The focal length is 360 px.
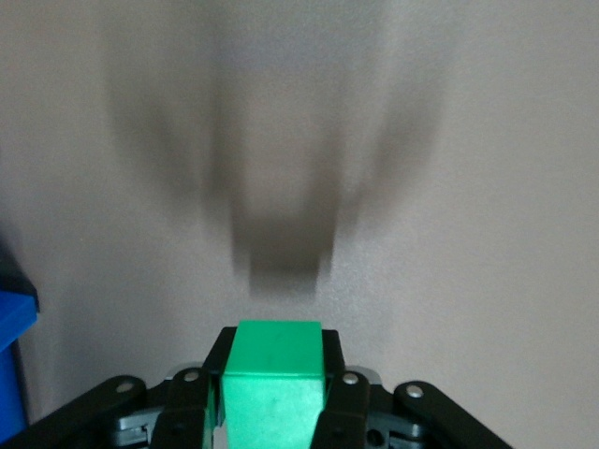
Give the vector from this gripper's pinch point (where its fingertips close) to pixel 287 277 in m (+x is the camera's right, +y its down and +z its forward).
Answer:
(0.003, -0.037, 0.027)

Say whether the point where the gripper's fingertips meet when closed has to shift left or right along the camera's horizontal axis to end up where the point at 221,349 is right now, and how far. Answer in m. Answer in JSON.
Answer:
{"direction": "left", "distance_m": 0.020}

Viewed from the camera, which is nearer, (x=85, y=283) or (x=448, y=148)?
(x=448, y=148)

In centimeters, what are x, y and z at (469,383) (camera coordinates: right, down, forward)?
(9.8, 9.1, 21.1)

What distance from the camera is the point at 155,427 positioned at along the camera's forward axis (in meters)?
0.087

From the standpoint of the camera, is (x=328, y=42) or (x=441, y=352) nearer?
(x=328, y=42)

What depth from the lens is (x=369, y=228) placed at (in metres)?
0.177

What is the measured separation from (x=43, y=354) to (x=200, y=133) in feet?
0.569

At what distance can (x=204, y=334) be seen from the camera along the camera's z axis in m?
0.208

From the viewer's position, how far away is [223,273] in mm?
192

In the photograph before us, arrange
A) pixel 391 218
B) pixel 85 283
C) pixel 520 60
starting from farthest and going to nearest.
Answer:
pixel 85 283 → pixel 391 218 → pixel 520 60

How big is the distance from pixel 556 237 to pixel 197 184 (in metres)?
0.173

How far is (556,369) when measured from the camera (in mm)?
203

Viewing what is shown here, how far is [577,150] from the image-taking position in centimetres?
15.3

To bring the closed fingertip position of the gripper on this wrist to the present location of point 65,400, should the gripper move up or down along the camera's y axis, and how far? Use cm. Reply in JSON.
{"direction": "down", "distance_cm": 4.8}

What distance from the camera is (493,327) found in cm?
19.5

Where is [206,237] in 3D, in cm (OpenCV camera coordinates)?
(-4.9, 0.4, 18.4)

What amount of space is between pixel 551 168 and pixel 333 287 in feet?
0.375

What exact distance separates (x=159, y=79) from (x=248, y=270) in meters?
0.099

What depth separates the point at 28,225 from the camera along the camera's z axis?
0.613ft

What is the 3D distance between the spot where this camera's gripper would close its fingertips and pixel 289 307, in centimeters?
3.9

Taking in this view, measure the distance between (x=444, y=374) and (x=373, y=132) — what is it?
147mm

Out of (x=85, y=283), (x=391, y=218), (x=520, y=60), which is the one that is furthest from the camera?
(x=85, y=283)

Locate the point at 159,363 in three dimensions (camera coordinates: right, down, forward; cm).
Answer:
(-8.6, 8.1, 21.8)

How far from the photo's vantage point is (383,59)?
144mm

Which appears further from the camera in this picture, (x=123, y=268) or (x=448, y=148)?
(x=123, y=268)

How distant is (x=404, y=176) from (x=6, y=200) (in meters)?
0.197
